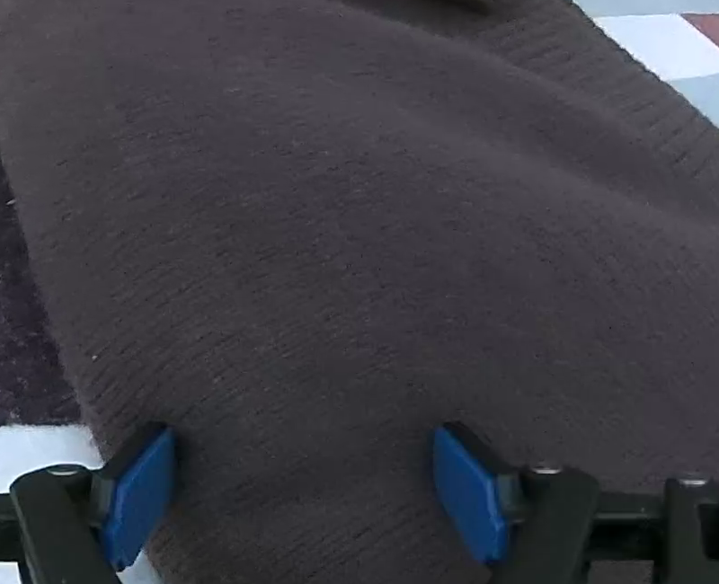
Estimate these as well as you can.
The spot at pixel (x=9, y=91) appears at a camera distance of 7.4 inches.
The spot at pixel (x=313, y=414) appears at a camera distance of 5.8 inches.
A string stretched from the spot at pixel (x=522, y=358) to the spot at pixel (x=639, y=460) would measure 1.8 inches.
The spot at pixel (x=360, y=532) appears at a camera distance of 5.6 inches.
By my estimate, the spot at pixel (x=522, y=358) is 6.6 inches from the camera.
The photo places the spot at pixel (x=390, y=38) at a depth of 8.4 inches.
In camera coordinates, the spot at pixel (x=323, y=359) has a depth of 6.0 inches.
